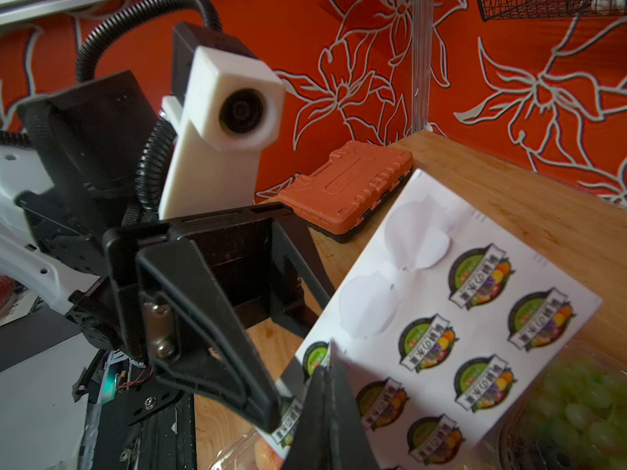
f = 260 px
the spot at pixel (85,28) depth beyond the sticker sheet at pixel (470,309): 36.6 cm
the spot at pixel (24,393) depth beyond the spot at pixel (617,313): 13.6 cm
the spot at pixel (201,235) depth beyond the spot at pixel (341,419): 6.8 cm
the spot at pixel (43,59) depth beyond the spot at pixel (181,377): 32.5 cm
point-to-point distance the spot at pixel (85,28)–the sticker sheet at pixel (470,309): 66.5 cm
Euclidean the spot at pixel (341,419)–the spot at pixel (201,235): 10.3 cm
